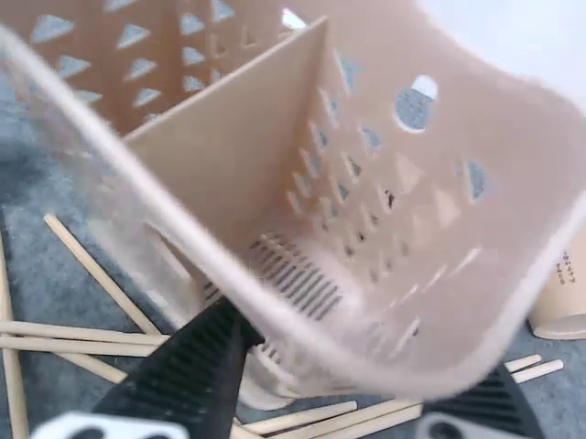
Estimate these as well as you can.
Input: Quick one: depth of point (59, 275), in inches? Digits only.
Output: 8.2
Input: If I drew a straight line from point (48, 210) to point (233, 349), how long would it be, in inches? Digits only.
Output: 7.0
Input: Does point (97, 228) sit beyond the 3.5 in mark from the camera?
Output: Yes
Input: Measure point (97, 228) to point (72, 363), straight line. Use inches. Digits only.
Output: 2.6
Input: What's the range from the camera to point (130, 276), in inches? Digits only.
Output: 8.5
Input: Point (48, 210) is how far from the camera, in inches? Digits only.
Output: 8.9
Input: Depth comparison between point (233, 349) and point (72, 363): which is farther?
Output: point (72, 363)
